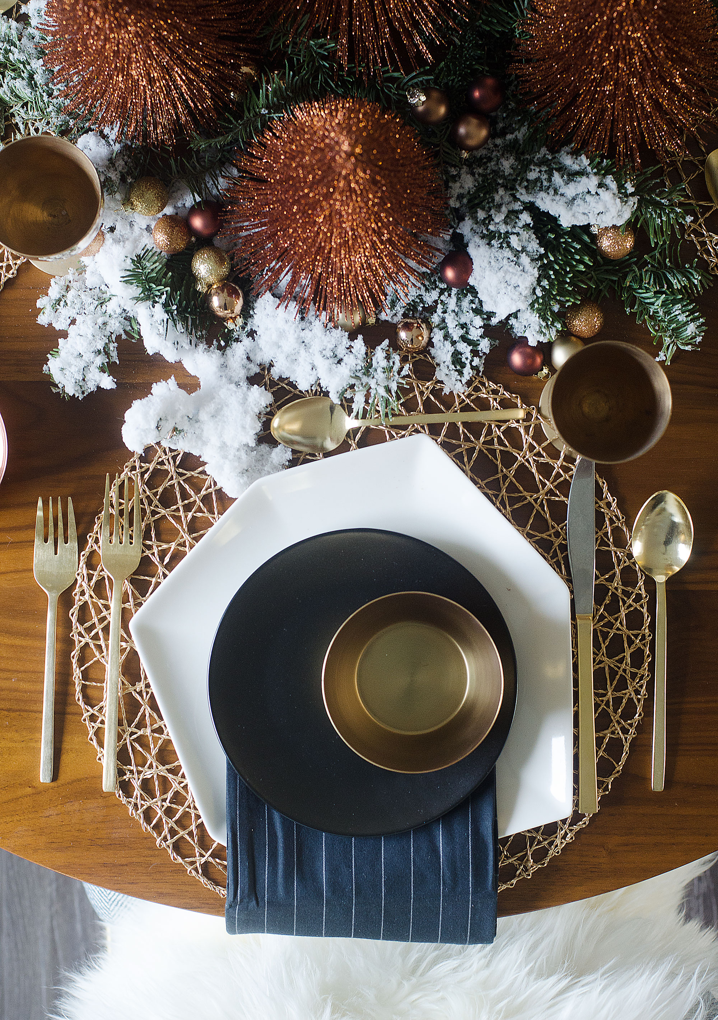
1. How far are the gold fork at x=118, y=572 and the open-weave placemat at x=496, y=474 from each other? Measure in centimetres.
About 26.5cm
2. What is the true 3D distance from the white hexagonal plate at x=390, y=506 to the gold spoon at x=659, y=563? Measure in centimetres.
About 18.6cm
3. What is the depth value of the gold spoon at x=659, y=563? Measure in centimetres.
About 62.5cm
